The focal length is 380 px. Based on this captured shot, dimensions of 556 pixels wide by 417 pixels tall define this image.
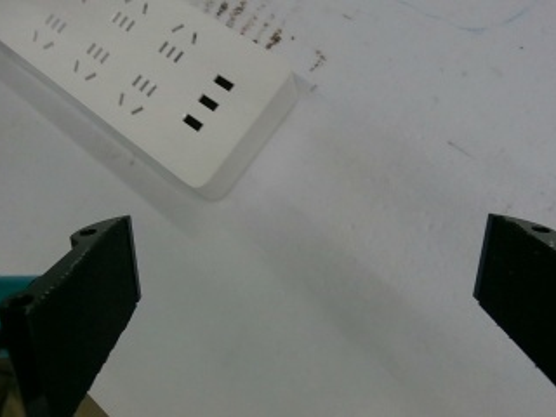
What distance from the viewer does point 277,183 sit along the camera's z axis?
0.723ft

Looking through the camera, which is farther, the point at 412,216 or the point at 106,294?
the point at 412,216

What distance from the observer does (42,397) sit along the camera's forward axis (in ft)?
0.194

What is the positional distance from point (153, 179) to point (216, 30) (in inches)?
3.79

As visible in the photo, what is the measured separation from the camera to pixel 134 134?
210 millimetres

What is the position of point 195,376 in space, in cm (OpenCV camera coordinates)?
(-4.5, 9.2, 20.5)

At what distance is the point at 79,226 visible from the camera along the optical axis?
236mm

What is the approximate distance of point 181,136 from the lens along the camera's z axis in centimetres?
20.5

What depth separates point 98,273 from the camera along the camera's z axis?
79 millimetres

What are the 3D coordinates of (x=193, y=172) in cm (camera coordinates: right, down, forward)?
(-4.5, -1.9, 19.9)

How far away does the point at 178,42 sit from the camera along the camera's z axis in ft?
0.716

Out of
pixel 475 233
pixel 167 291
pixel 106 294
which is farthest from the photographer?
pixel 167 291

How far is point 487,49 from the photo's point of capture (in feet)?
0.712

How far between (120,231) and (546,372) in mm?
97

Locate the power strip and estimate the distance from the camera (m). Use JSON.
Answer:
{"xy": [150, 86], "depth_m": 0.215}

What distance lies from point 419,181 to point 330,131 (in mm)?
57

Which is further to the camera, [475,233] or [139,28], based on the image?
[139,28]

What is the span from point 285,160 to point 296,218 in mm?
35
